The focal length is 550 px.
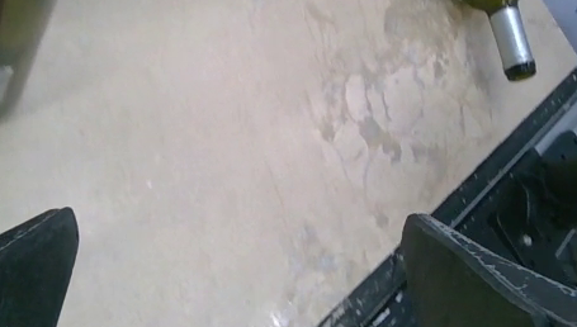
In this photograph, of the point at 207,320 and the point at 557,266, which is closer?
the point at 207,320

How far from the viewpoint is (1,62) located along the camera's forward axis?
0.736ft

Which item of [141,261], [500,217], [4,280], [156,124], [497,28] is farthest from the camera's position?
[497,28]

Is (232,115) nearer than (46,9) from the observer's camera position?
No

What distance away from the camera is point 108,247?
12.39 inches

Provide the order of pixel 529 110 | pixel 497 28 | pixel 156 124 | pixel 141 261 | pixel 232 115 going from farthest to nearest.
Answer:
pixel 529 110 > pixel 497 28 > pixel 232 115 > pixel 156 124 > pixel 141 261

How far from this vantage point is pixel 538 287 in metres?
0.10

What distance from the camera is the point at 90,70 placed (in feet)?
1.11

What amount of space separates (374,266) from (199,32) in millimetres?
218

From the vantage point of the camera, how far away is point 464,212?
49.5 centimetres

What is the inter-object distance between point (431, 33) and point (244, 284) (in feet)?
1.09

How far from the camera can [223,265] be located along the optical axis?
352mm

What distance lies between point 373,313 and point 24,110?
0.895 ft

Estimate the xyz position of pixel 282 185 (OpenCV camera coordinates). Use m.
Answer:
(-0.005, 0.015, 0.395)

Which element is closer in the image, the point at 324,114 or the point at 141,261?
the point at 141,261

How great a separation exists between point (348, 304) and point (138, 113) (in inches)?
7.77

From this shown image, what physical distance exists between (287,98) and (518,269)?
1.077 ft

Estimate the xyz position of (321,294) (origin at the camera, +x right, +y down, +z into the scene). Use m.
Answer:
(0.022, 0.090, 0.387)

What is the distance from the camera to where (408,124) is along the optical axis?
49.0cm

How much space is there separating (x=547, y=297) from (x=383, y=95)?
15.91 inches

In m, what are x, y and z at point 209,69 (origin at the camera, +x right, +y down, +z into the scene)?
(-0.057, -0.068, 0.390)

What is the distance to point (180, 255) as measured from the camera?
1.108 feet

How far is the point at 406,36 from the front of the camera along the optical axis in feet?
1.73
